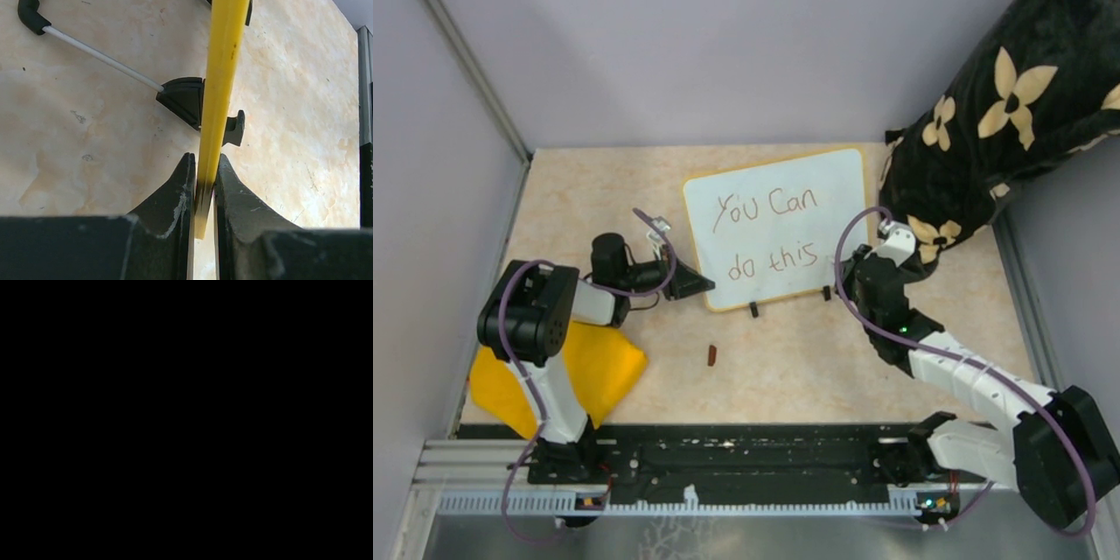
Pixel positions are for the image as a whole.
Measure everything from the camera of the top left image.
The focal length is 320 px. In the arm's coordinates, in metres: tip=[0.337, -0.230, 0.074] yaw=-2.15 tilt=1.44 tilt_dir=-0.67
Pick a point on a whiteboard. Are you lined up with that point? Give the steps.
Whiteboard: pixel (228, 32)
Where the gripper would land if it went straight down: (139, 198)
Offset right in the image ≈ -0.049 m, ignoring height (the point only appears right of the landing spot because of the viewpoint)
Offset up in the image ≈ -0.012 m, ignoring height (the point only appears above the landing spot because of the viewpoint)
Image right, in the arm's axes = (cos(yaw), sin(yaw)) = (cos(-2.15), sin(-2.15)) = (-0.547, -0.837)
Image up, in the arm's axes = (-sin(yaw), cos(yaw)) = (0.837, -0.547)
Move = offset right * image right + offset up * image up = -0.049 * (-0.547, -0.837) + (-0.012) * (0.837, -0.547) = (0.017, 0.048) m
Target = tip + move = (0.337, -0.230) + (0.017, 0.048) = (0.354, -0.182) m
Distance to move = sqrt(0.017^2 + 0.048^2) = 0.051 m
Lined up (within 0.02 m)? 0.051 >= 0.02, so no
